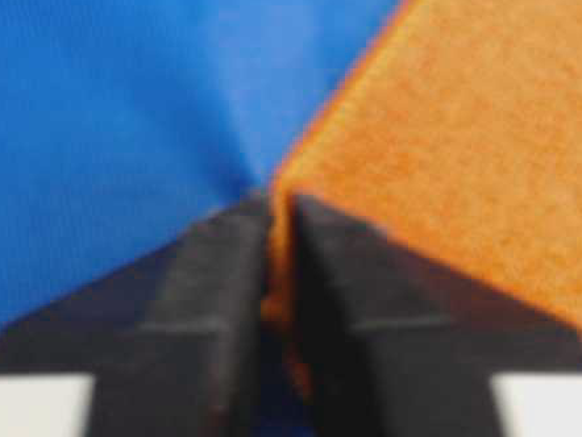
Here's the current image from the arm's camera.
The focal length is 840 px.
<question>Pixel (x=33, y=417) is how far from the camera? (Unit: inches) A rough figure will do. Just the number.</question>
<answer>3</answer>
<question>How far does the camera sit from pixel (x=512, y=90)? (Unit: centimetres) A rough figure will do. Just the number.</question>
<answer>18</answer>
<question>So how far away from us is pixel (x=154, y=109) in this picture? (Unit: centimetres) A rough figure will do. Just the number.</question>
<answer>16</answer>
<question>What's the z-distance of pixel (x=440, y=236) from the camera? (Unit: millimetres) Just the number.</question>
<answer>172</answer>
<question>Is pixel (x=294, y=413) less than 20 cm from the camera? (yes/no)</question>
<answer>yes</answer>
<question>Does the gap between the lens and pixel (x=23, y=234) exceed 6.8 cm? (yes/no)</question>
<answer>yes</answer>
